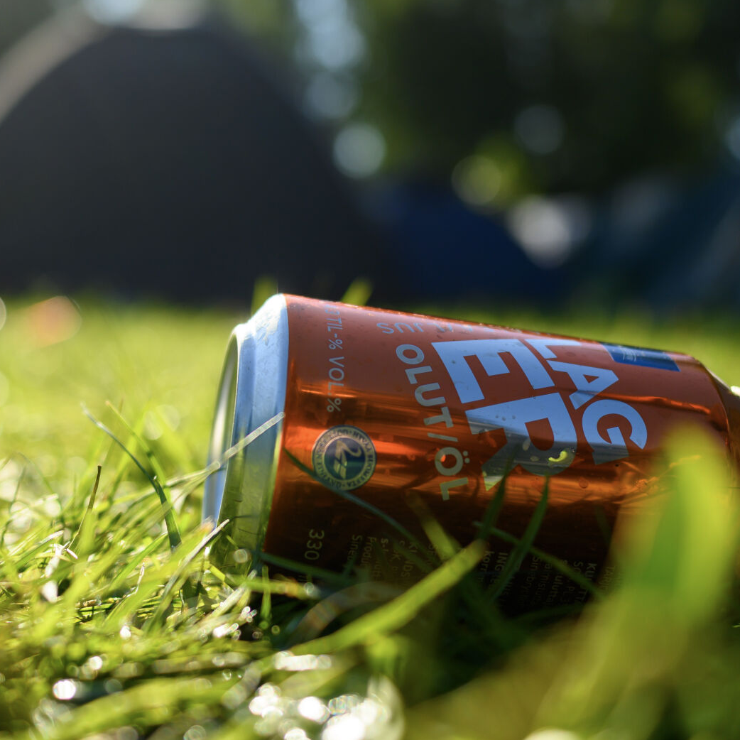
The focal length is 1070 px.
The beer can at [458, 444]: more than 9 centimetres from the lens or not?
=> Yes
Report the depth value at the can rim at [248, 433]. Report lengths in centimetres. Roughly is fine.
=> 22
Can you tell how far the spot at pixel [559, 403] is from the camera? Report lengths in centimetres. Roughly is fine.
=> 22
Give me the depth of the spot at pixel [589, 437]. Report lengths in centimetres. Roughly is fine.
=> 22
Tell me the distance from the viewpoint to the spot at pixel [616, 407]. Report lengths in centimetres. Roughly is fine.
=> 23
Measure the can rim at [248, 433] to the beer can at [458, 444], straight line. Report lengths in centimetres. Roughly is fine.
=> 4
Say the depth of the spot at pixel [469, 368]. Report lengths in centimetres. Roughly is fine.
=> 23
